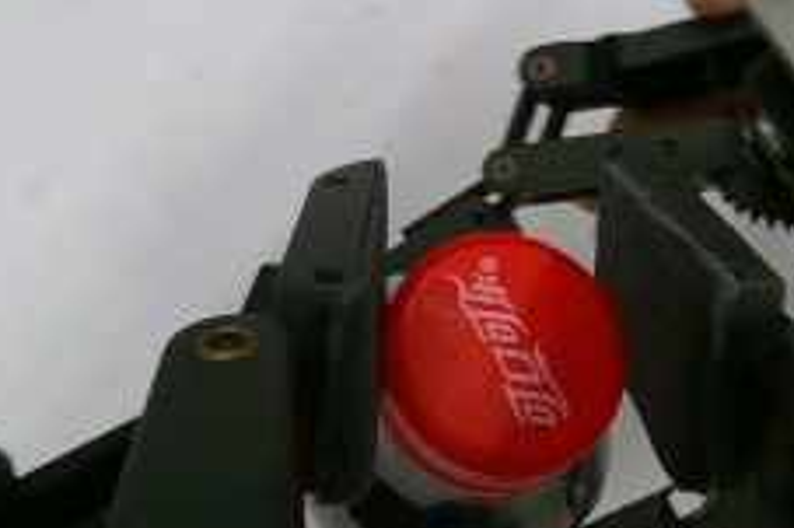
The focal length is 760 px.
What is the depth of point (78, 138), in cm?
29.1
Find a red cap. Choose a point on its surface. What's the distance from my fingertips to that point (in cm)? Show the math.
Where the fingertips would meet: pixel (505, 271), depth ≈ 11.4 cm
Red cap: pixel (505, 344), depth ≈ 9.4 cm
Forward = object depth − fingertip depth = 9.4 − 11.4 = -2.0 cm
Right of the fingertips ≈ -0.2 cm
Down from the fingertips ≈ 0.8 cm
Total distance = √(forward² + right² + down²) = √((-2.0)² + (-0.2)² + 0.8²) = 2.2 cm
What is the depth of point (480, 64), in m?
0.33
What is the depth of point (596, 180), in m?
0.16
